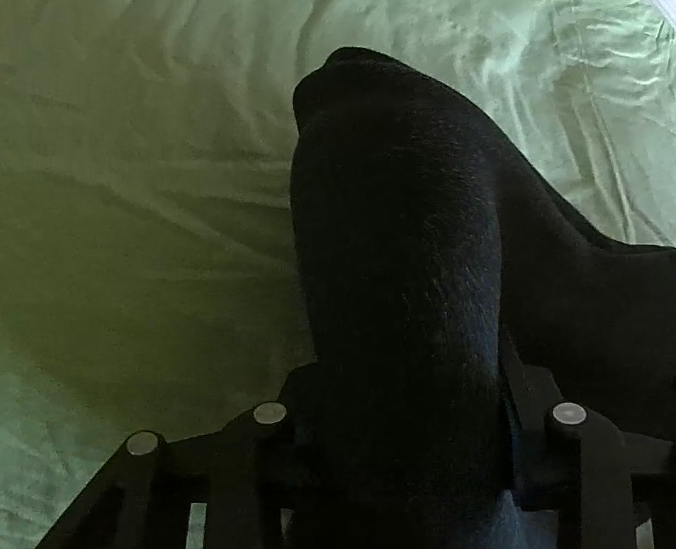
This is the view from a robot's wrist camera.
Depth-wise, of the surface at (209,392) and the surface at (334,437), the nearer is the surface at (334,437).
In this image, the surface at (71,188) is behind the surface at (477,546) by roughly 7 cm.
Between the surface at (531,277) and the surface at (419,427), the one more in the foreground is the surface at (419,427).
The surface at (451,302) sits 9 cm from the camera.
